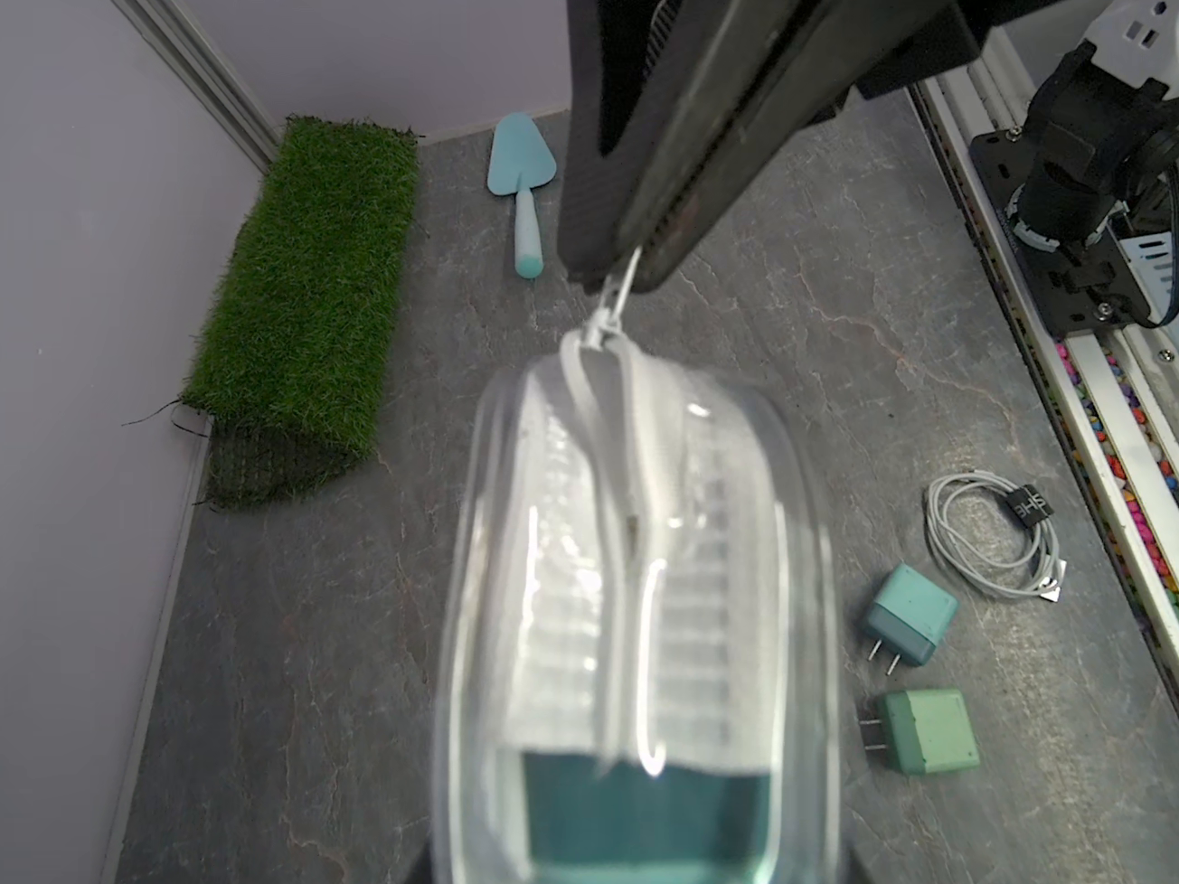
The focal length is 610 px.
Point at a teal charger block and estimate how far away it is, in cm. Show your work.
Pixel: (910, 615)
Edges: (888, 647), (933, 583)
Size in the image = √((933 − 888)² + (647 − 583)²) = 78 px
Physical size ≈ 4.8 cm
Depth = focal length × physical size ÷ size in the image = 610 × 4.8 ÷ 78 = 37.5 cm
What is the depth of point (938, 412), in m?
0.459
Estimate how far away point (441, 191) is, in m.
0.654
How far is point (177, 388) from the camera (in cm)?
56.2
